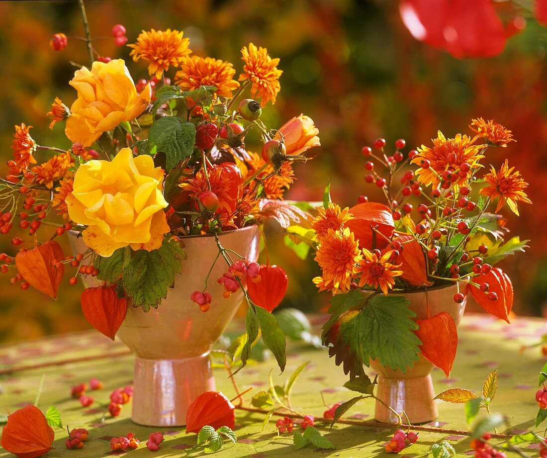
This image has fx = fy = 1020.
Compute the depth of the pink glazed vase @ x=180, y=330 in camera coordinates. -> 0.900 m
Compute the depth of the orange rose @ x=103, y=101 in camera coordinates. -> 0.833 m
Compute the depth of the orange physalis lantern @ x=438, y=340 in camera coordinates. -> 0.833 m
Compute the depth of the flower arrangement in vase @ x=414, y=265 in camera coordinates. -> 0.824 m
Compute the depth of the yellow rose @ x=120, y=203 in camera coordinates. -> 0.784 m
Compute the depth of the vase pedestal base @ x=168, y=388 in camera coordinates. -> 0.920 m
